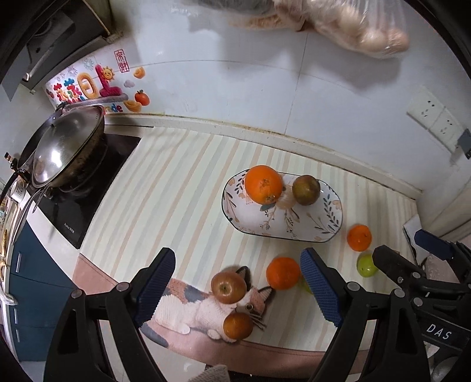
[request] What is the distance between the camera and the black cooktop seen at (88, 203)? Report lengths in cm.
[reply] 40 centimetres.
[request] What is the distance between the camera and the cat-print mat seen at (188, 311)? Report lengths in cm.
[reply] 29 centimetres.
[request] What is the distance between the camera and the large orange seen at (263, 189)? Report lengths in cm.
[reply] 34 centimetres.
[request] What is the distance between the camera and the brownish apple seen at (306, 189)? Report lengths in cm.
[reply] 35 centimetres.
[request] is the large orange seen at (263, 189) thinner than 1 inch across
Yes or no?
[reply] No.
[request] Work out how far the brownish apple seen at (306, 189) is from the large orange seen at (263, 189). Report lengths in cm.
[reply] 9 centimetres.
